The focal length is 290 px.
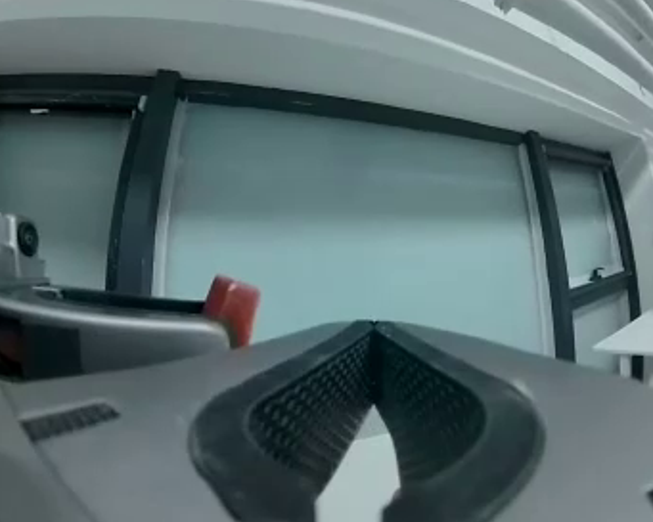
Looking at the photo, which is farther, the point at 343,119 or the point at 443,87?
the point at 343,119

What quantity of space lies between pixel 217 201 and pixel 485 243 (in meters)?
1.065

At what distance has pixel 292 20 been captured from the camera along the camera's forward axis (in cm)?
63.4

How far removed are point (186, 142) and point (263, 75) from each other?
341mm

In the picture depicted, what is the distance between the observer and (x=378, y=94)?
0.922 meters

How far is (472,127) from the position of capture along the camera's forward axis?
43.33 inches

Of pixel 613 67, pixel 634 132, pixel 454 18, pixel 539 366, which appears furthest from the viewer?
pixel 634 132

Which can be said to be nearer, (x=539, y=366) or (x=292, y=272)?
(x=539, y=366)

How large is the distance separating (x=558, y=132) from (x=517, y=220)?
0.569 metres

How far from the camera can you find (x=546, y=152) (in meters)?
1.190

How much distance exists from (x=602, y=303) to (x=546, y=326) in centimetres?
60.7

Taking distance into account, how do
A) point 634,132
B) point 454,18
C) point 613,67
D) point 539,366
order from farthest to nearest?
point 634,132 > point 613,67 > point 454,18 > point 539,366

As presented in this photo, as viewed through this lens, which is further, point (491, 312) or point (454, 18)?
point (491, 312)

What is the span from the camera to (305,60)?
739mm

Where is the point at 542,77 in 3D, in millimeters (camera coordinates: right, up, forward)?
(969, 779, 906)

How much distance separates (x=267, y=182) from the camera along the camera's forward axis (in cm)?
95.0

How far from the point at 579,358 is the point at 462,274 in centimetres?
97.3

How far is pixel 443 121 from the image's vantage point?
3.489 feet

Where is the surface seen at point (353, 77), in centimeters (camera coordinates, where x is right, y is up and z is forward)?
(7.6, 59.6, 82.3)

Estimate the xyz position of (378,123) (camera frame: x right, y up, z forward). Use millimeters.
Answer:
(197, 535, 1036)

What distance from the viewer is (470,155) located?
3.769 ft

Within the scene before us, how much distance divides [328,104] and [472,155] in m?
0.704

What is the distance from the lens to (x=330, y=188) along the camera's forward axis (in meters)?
1.000
